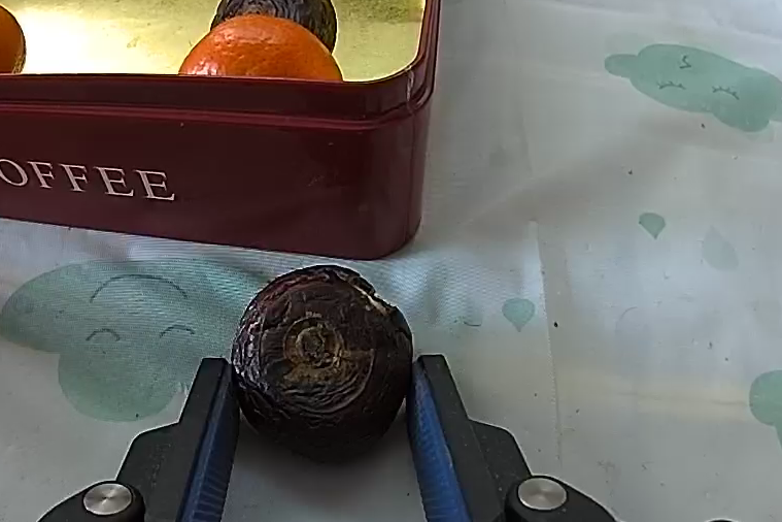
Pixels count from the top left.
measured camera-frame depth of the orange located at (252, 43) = 14.1 centimeters.
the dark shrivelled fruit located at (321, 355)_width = 3.4 centimeters.
